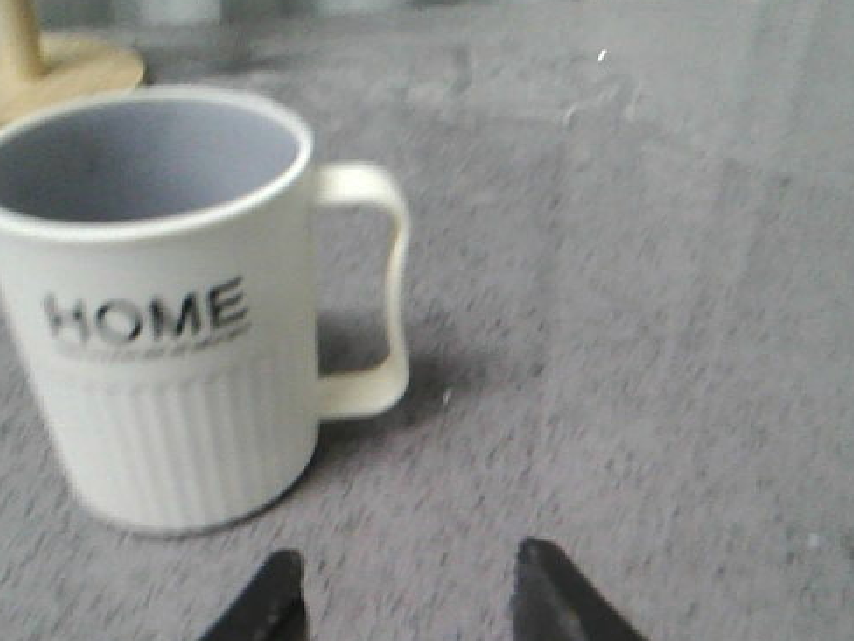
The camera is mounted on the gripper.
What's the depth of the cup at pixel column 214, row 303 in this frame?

Somewhere near 7.9 in.

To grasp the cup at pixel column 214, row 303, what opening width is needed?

It measures about 4.1 in.

